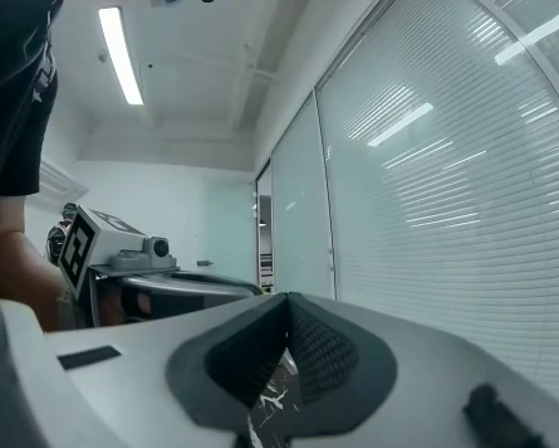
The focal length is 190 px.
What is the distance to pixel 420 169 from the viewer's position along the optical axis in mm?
596

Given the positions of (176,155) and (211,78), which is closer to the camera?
(211,78)

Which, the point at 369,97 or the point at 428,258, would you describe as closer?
the point at 428,258

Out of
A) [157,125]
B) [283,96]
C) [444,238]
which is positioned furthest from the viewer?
[157,125]

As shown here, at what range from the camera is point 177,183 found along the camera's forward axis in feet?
9.495

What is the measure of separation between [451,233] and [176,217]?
10.526 feet

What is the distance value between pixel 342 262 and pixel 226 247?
7.652ft

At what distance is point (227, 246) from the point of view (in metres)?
3.043

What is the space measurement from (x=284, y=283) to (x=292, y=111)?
1.697m

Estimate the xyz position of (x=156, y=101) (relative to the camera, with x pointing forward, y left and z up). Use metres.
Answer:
(2.431, 2.070, 1.963)

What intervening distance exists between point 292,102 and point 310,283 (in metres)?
1.712

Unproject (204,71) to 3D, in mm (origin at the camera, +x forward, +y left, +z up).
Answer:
(2039, 1076, 2086)

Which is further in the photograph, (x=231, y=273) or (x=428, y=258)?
(x=231, y=273)

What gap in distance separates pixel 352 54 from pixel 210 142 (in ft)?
9.606

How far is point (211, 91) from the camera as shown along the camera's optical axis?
96.06 inches

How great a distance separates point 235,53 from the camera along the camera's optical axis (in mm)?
1826

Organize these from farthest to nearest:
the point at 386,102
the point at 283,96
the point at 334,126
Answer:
the point at 283,96 > the point at 334,126 > the point at 386,102

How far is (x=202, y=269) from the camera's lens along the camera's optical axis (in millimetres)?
2863

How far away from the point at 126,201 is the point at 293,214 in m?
2.751

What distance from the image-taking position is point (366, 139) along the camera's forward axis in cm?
85.0

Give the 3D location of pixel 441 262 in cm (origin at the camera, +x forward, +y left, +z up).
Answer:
(53.1, -55.2, -14.7)

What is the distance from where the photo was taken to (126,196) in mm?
2575

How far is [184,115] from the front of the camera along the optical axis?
2875 mm
